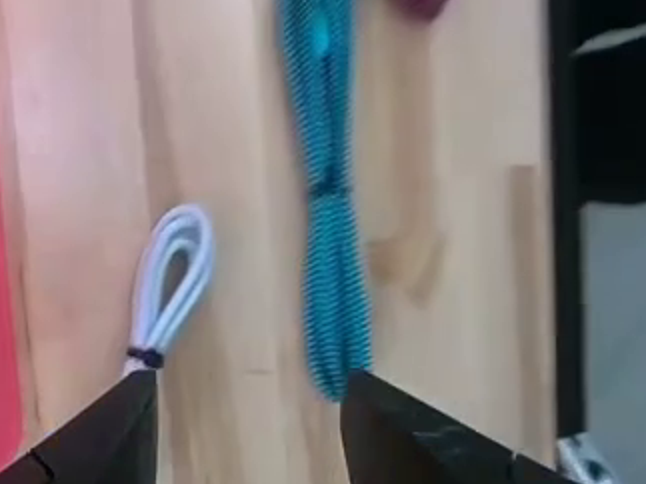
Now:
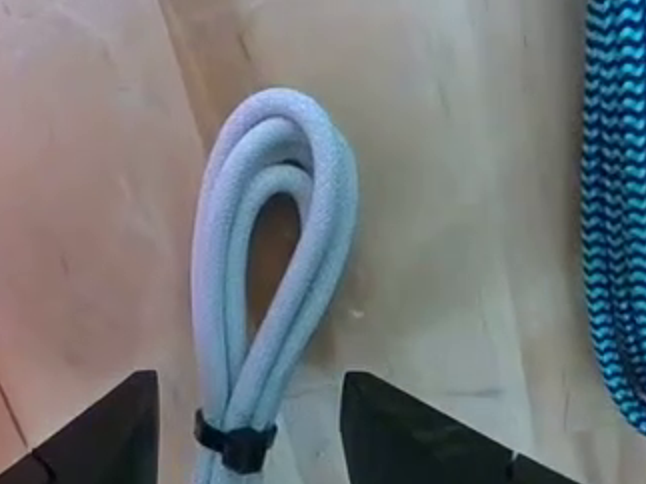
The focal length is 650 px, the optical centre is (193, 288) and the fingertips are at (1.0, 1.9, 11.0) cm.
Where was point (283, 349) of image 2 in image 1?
[174, 324]
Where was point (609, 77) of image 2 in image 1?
[314, 237]
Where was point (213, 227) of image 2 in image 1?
[151, 263]
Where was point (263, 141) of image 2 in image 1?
[179, 225]
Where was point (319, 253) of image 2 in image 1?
[196, 276]
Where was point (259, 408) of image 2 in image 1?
[160, 342]
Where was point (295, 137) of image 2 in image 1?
[193, 225]
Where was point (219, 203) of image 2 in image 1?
[155, 254]
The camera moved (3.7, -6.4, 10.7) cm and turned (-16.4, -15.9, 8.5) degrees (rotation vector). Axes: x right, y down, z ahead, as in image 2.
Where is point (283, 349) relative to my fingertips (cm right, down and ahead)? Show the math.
Match in image 1: (174, 324)
Lens distortion: small
Corrected for the turn = (174, 324) rotated by (16.4, 15.9, -8.5) degrees = (352, 121)
Shift in y = 121 − 349 = -228 px
Pixels from centre = 121 − 288 = -167 px
Depth = (focal length × move down − pixels from centre × move ahead) / shift = (650 × (-6.4) − (-167) × 10.7) / (-228) = (-4160 − (-1786.9)) / (-228) = -2373.1 / (-228) = 10.4 cm
Right of the camera = (x − centre x) × depth / focal length = (283 − 193) × 10.4 / 650 = 1.4 cm
Down from the camera = (y − centre y) × depth / focal length = (349 − 288) × 10.4 / 650 = 1.0 cm
Offset = (right, down, depth) − fingertips = (1.4, 1.0, 10.4) − (1.0, 1.9, 11.0) = (0.4, -0.9, -0.6) cm
Between the fingers? maybe
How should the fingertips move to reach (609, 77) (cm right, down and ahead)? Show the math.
Match in image 1: (314, 237)
Lens distortion: small
Corrected for the turn = (314, 237) rotated by (16.4, 15.9, -8.5) degrees = (508, -13)
Shift in x = 508 − 609 = -101 px
Pixels from centre = 508 − 193 = 315 px
Depth = (focal length × move right − pixels from centre × move ahead) / shift = (650 × 3.7 − 315 × 10.7) / (-101) = (2405 − 3370.5) / (-101) = -965.5 / (-101) = 9.6 cm
Right of the camera = (x − centre x) × depth / focal length = (609 − 193) × 9.6 / 650 = 6.1 cm
Down from the camera = (y − centre y) × depth / focal length = (77 − 288) × 9.6 / 650 = -3.1 cm
Offset = (right, down, depth) − fingertips = (6.1, -3.1, 9.6) − (1.0, 1.9, 11.0) = (5.1, -5.0, -1.4) cm
Between the fingers? no
